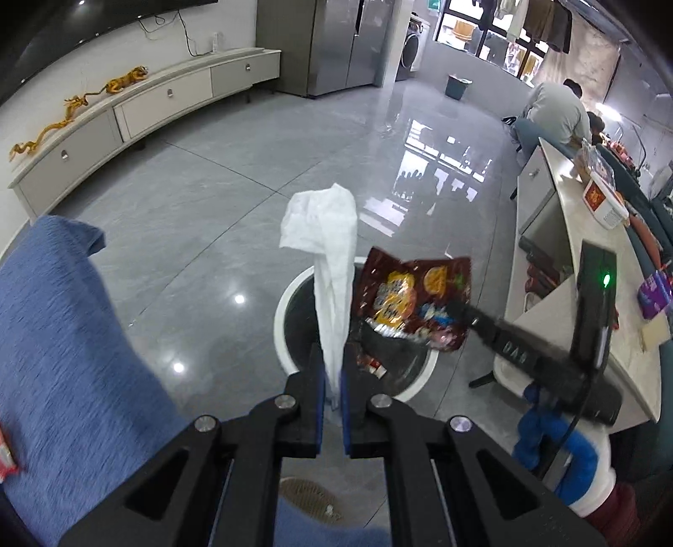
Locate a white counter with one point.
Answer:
[576,205]

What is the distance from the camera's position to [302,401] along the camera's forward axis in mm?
82

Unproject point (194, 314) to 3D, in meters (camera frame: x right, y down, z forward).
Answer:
(-0.361, 0.083, 0.605)

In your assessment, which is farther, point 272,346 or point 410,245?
point 410,245

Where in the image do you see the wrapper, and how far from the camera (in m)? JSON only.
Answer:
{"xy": [414, 302], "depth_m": 0.245}

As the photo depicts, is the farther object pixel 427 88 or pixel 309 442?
pixel 427 88

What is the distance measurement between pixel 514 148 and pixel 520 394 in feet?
7.730

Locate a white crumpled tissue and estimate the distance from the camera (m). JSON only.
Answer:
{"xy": [326, 236], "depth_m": 0.116}

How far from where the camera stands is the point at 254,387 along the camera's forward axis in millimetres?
535

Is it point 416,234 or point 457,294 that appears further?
point 416,234

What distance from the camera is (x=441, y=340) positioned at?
0.715 ft

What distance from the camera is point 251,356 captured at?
57.4 cm

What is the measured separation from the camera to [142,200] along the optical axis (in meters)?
0.810

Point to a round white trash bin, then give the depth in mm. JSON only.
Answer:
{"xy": [282, 319], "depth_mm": 354}

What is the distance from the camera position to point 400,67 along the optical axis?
2.035 metres

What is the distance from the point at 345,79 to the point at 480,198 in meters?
1.402

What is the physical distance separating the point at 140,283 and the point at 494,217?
1426 mm

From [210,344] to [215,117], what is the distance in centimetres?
141.9

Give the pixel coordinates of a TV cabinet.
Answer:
(139,109)

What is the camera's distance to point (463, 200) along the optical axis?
101.9 centimetres

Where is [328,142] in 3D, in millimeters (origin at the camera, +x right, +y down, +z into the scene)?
(-19, -690, 1132)

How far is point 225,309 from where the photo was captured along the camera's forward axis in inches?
24.71
